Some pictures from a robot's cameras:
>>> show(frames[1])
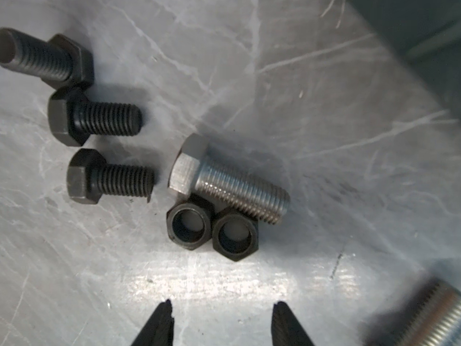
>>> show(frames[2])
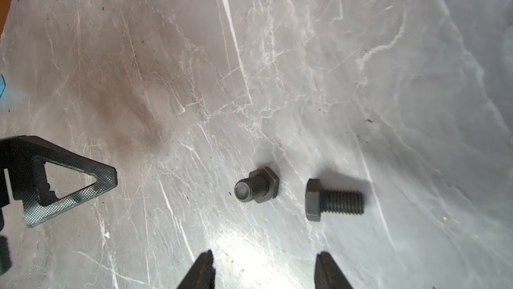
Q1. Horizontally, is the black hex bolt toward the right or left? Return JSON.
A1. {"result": "right"}

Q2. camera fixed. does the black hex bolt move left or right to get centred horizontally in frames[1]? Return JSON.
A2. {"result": "right"}

